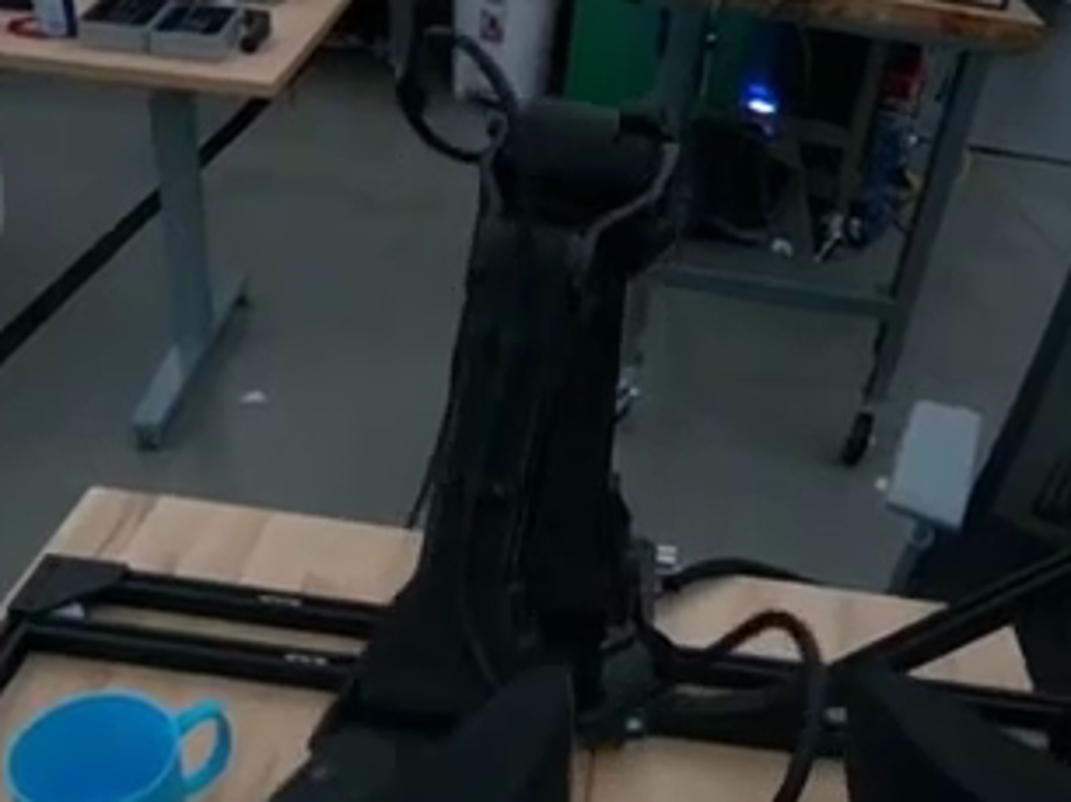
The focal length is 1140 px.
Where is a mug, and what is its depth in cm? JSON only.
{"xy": [103, 751], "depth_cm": 64.6}
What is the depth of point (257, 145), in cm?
388.2
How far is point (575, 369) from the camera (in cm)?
51.5
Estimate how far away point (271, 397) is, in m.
2.65
